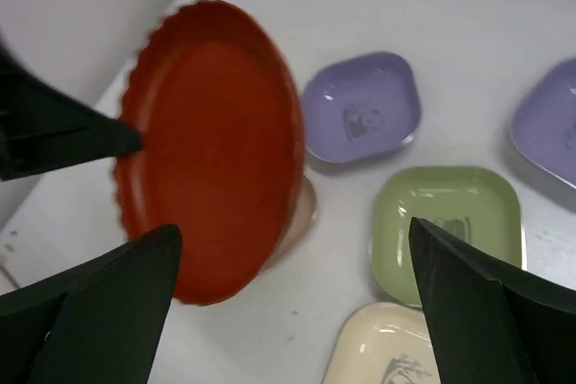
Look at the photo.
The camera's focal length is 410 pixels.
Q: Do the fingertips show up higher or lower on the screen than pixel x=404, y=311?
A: The fingertips are higher in the photo.
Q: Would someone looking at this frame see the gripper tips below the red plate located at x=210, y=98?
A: Yes.
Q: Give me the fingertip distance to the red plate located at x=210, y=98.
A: The distance separating the red plate located at x=210, y=98 from the fingertips is 12.6 cm.
